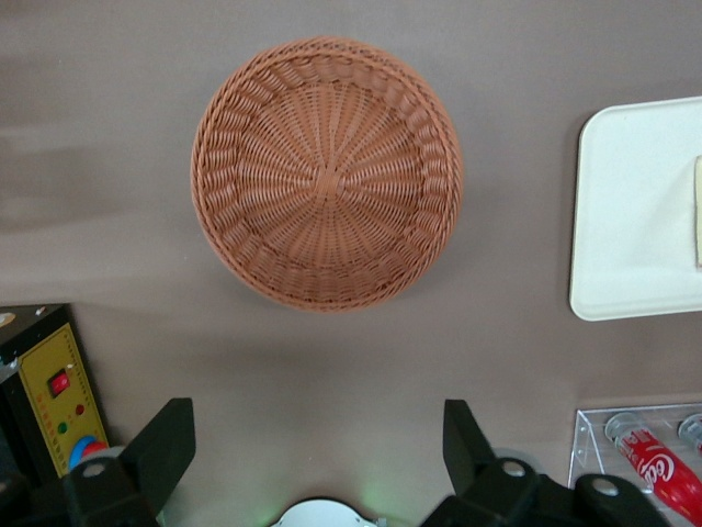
wrist camera vertical offset from the gripper axis to the basket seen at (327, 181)
Round it.

4 inches up

how far do I still have to push forward to be even with the basket
Round it.

14 inches

